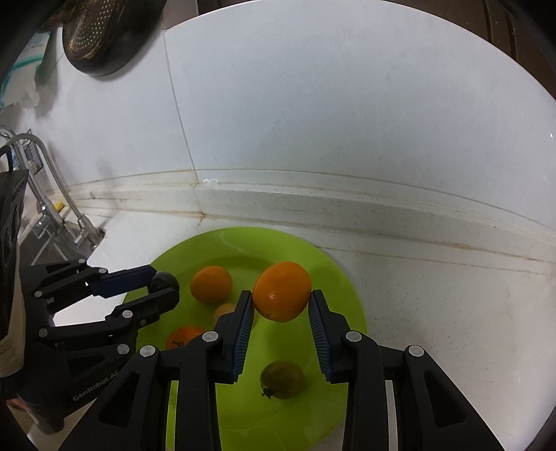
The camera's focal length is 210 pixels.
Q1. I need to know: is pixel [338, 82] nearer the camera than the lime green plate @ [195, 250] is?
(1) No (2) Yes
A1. (2) Yes

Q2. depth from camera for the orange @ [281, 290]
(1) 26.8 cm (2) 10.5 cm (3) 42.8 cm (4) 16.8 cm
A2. (2) 10.5 cm

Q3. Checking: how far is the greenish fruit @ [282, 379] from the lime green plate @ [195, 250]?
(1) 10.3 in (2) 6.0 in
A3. (2) 6.0 in

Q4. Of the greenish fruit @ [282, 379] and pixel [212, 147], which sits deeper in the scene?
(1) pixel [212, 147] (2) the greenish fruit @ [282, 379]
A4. (1) pixel [212, 147]

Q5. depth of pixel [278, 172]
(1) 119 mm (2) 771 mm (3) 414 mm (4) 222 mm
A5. (4) 222 mm

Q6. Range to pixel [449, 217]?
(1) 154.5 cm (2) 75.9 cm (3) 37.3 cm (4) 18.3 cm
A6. (4) 18.3 cm

